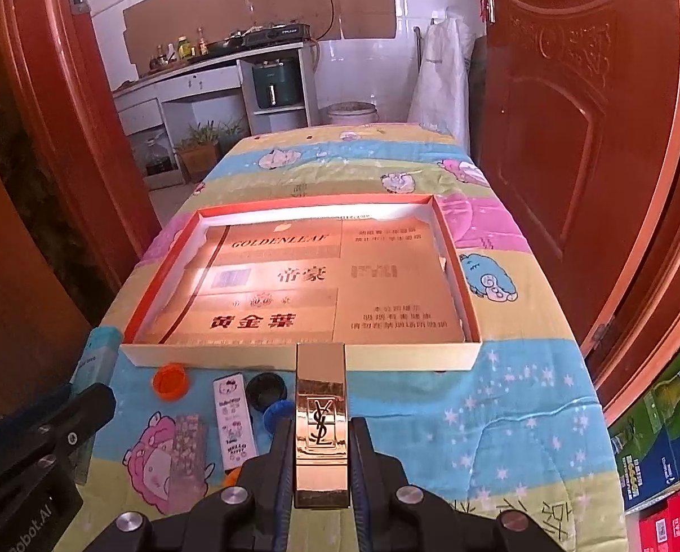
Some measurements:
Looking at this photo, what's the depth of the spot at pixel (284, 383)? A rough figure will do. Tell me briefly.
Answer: Close to 25 centimeters.
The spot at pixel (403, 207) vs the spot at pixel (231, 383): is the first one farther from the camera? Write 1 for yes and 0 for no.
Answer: 1
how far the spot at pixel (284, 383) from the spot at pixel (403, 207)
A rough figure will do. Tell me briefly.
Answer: 26 centimeters or so.
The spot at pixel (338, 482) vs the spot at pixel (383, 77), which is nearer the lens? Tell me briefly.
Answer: The spot at pixel (338, 482) is nearer.
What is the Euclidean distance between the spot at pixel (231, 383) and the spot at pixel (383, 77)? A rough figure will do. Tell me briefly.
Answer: Close to 220 centimeters.
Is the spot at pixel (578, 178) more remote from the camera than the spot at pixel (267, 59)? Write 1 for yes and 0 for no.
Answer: 0
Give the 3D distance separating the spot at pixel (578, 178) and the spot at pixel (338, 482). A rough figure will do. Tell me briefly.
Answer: Around 80 centimeters.
